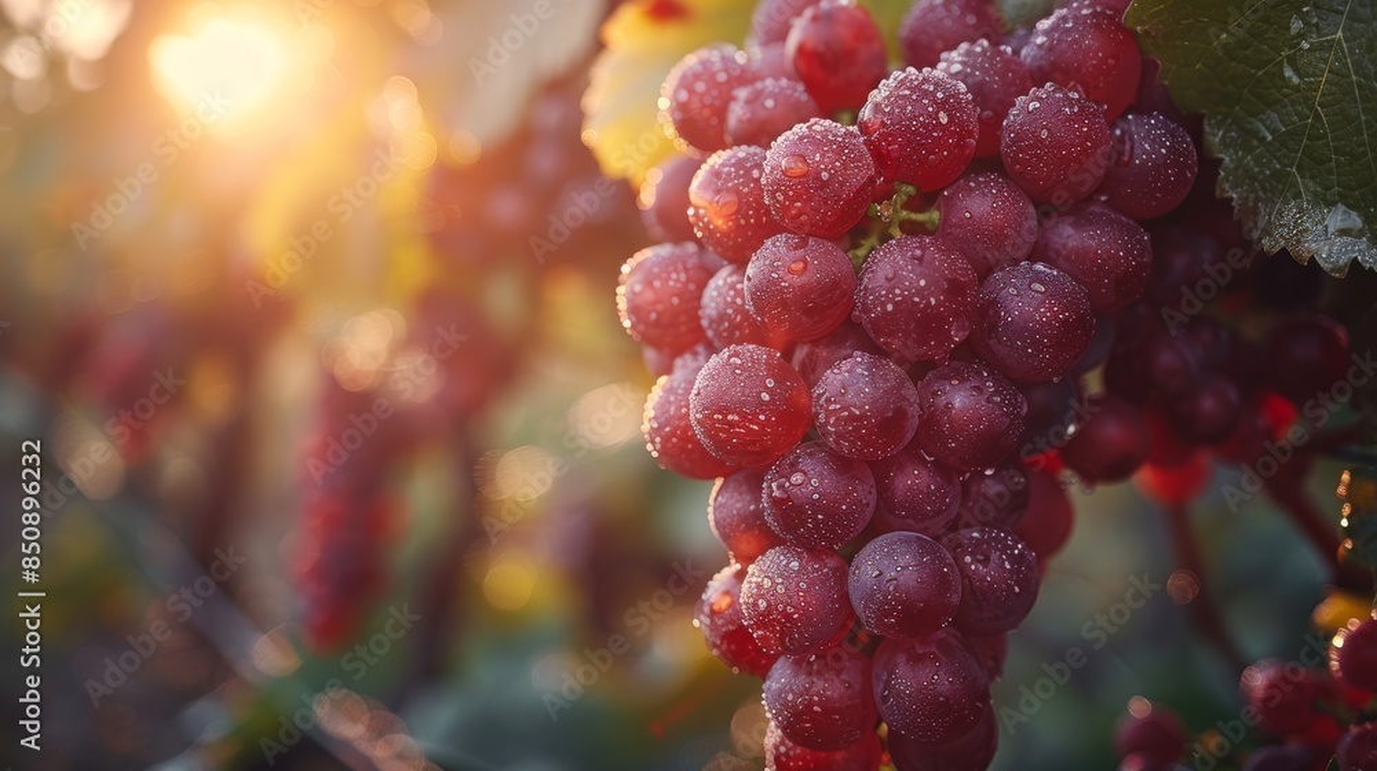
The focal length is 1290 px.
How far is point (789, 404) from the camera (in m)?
0.206
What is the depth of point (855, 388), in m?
0.202
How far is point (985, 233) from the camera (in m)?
0.208
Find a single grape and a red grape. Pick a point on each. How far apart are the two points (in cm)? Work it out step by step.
Single grape: at (916, 298), depth ≈ 20.1 cm
Red grape: at (749, 405), depth ≈ 20.3 cm
Offset in the image plane ≈ 3.1 cm
Depth offset = 20.3 − 20.1 = 0.2 cm
Total distance = √(offset in the image plane² + depth offset²) = √(3.1² + 0.2²) = 3.1 cm
